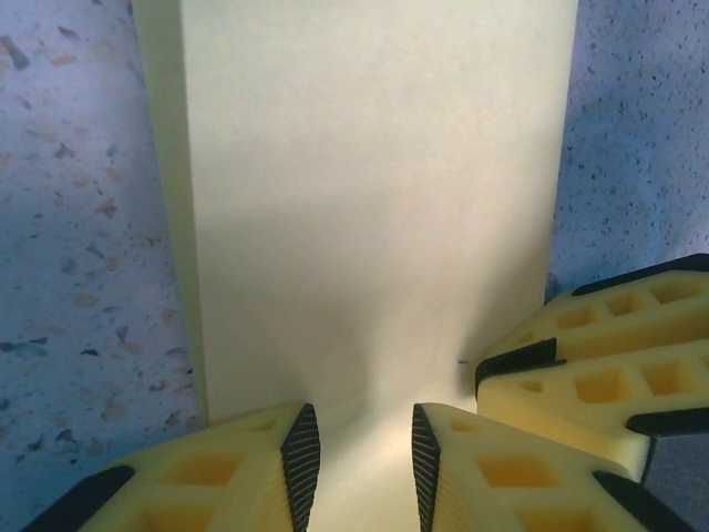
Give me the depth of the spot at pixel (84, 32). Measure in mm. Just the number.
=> 67
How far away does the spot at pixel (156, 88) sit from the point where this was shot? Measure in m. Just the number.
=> 0.072
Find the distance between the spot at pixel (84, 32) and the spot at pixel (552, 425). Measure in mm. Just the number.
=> 110
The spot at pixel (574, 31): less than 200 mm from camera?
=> yes
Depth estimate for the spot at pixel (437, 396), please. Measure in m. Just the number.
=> 0.112
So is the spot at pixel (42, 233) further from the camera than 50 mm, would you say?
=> yes
